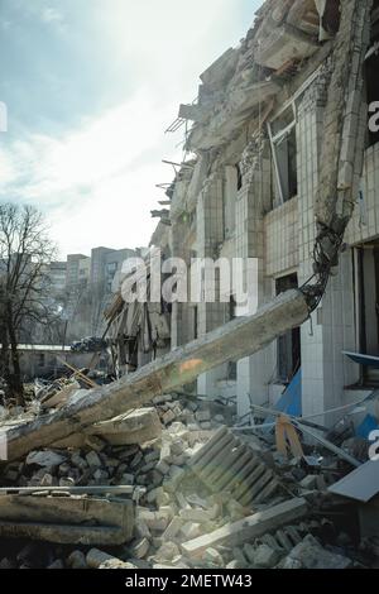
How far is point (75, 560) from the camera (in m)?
4.090
